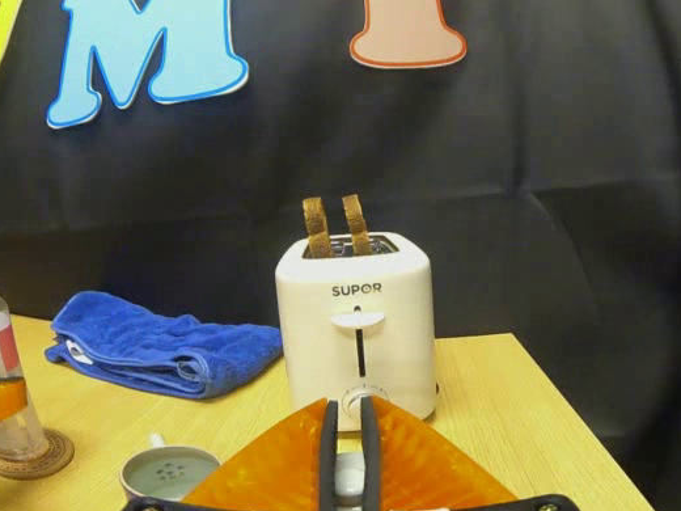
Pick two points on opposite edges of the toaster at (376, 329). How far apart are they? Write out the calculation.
True size ≈ 11.4 cm
Edge pixels: (283, 339), (432, 324)
Size in pixels = √((432 - 283)² + (339 - 324)²) = 150 px
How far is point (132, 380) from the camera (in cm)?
39.0
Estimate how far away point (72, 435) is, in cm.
26.8
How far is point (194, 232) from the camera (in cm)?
54.4
